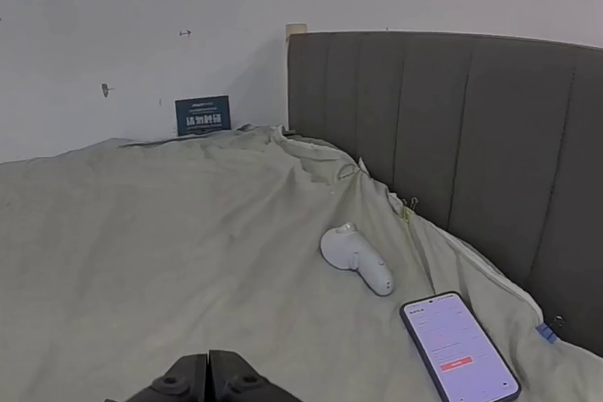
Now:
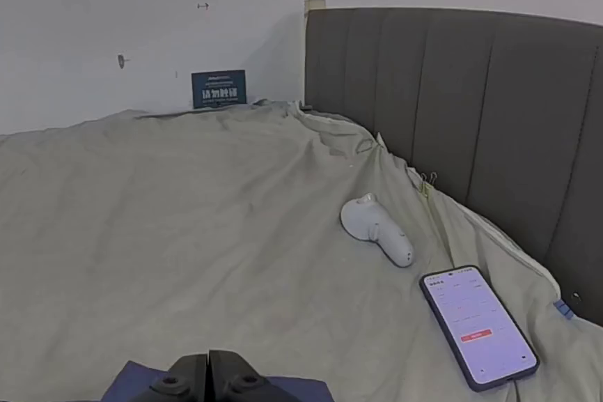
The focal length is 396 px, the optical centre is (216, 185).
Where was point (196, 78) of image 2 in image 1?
[179, 105]
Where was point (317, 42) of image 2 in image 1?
[299, 67]
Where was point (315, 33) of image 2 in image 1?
[296, 58]
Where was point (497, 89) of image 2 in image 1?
[475, 113]
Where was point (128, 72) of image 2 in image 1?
[112, 100]
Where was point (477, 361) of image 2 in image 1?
[456, 390]
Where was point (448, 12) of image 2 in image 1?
[424, 36]
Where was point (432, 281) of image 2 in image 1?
[412, 309]
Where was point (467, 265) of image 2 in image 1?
[448, 292]
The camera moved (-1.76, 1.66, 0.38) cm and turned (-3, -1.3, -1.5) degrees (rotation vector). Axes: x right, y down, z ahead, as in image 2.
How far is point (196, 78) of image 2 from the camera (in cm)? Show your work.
Match in image 1: (179, 105)
Lens distortion: small
Without the rotation = (179, 105) rotated by (3, 1.3, 1.5) degrees = (190, 82)
Disparity in x = 190 − 196 = -6 px, too small to triangulate
Depth by eye ≈ 125.8 cm
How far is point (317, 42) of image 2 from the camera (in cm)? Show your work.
Match in image 1: (299, 67)
Lens distortion: too large to triangulate
Depth by eye ≈ 105.7 cm
